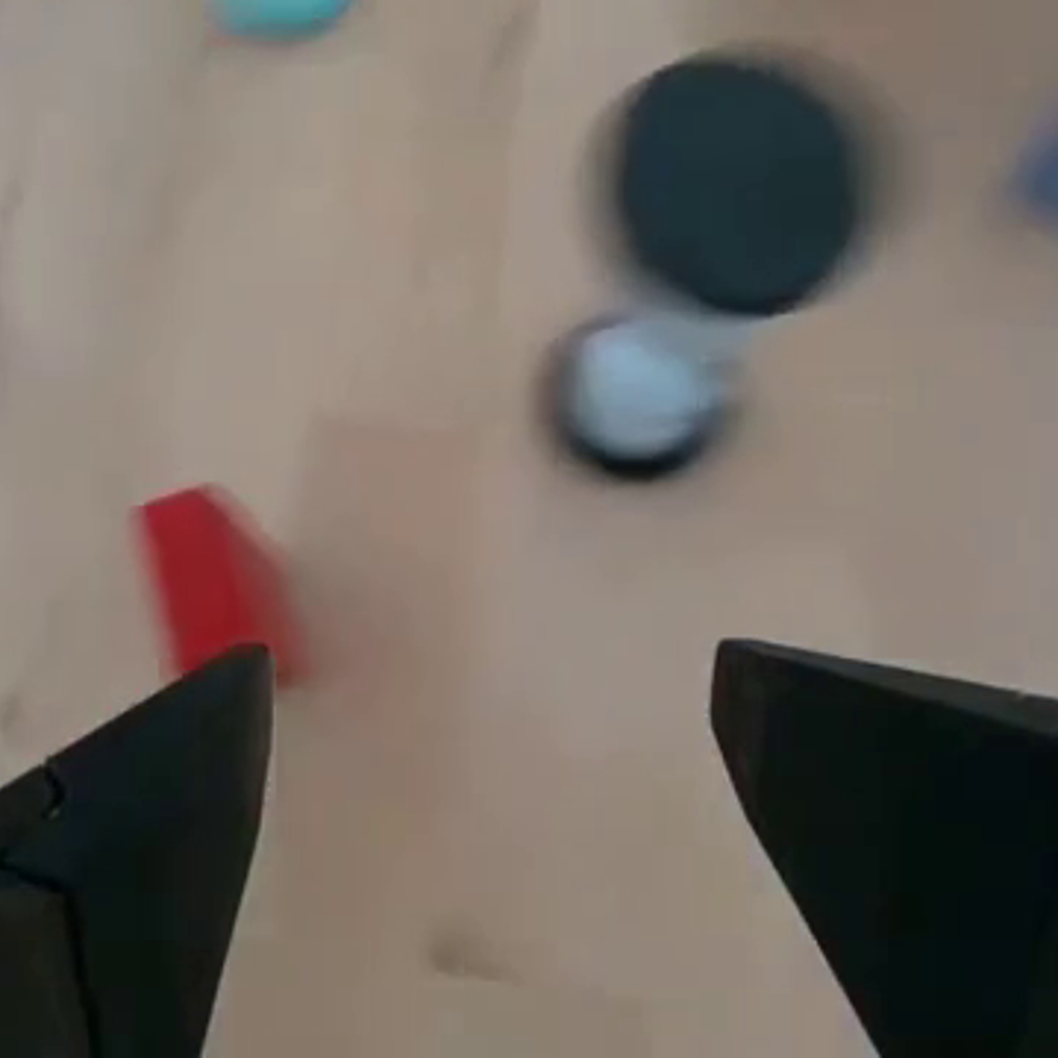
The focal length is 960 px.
**Question:** If a printer prints this photo starting from its bottom edge, which of the round black cap near (742, 160) or the red block near (218, 577) gets printed first?
**Answer:** the red block

**Question:** Suppose you stand behind the camera facing the same way. Which shoulder, right or left, is the round black cap near (742, 160) farther from?
**Answer:** left

**Question:** To correct an aim that landed on the round black cap near (742, 160) when the red block near (218, 577) was the target, which way in the image should it move, left or right?
**Answer:** left

